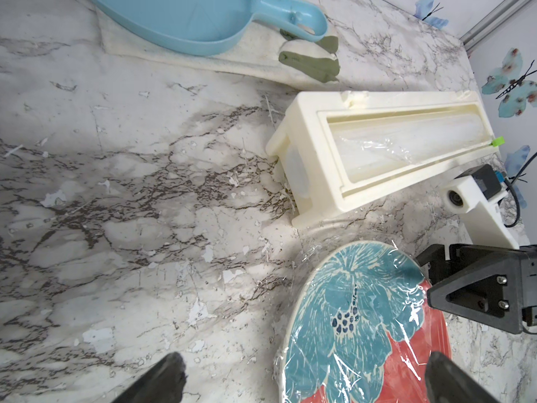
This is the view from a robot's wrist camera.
left shift needed to align gripper with the light blue dustpan at (201, 28)?
yes

How far forward is the plastic wrap at (364, 333), measured from the fingertips along where the gripper points? No need to be exact.
11 centimetres

Quick one: lateral offset from the jaws to the plastic wrap at (364, 333)? No need to be exact.
6 centimetres right

how far do the fingers have to go forward to get to the light blue dustpan at (201, 28)
No need to be exact.
22 centimetres

